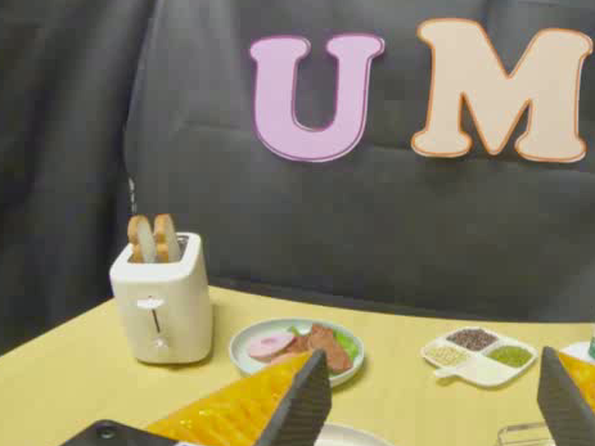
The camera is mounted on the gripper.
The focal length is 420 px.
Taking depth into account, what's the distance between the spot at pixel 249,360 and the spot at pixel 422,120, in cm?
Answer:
63 cm
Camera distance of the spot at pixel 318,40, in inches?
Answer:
34 in
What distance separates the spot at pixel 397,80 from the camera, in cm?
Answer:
82 cm
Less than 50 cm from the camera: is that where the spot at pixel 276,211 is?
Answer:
no
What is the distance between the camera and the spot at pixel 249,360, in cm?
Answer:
66 cm
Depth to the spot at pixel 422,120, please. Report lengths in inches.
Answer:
32 in
